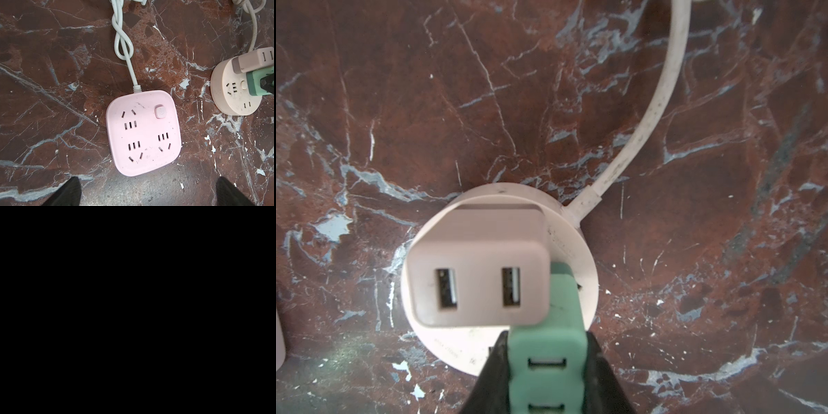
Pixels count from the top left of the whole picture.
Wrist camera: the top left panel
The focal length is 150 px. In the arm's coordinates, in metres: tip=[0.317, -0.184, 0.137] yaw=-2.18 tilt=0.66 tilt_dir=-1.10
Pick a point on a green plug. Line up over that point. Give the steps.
Green plug: at (256, 83)
Spot straight below the gripper: (120, 153)
Error right in the image ~ 0.227 m
Error up in the image ~ 0.094 m
Image right, in the arm's axes = (cos(yaw), sin(yaw)) = (cos(-2.18), sin(-2.18)) = (-0.572, -0.820)
Image up, in the arm's axes = (-sin(yaw), cos(yaw)) = (0.820, -0.572)
Move = error right * image right + error up * image up = 0.227 * (-0.572, -0.820) + 0.094 * (0.820, -0.572) = (-0.053, -0.240) m
Goal = tip + move = (0.317, -0.184) + (-0.053, -0.240) = (0.264, -0.424) m
Distance to move = sqrt((-0.053)**2 + (-0.240)**2) = 0.246 m
Lined up already (within 0.02 m)? 0.246 >= 0.02, so no
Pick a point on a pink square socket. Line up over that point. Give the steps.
Pink square socket: at (143, 133)
Spot straight below the gripper: (120, 153)
Error right in the image ~ 0.030 m
Error up in the image ~ 0.021 m
Image right, in the arm's axes = (cos(yaw), sin(yaw)) = (cos(-2.18), sin(-2.18)) = (-0.572, -0.820)
Image up, in the arm's axes = (-sin(yaw), cos(yaw)) = (0.820, -0.572)
Move = error right * image right + error up * image up = 0.030 * (-0.572, -0.820) + 0.021 * (0.820, -0.572) = (0.000, -0.037) m
Goal = tip + move = (0.317, -0.184) + (0.000, -0.037) = (0.317, -0.221) m
Distance to move = sqrt(0.000**2 + (-0.037)**2) = 0.037 m
Lined up already (within 0.02 m)? 0.037 >= 0.02, so no
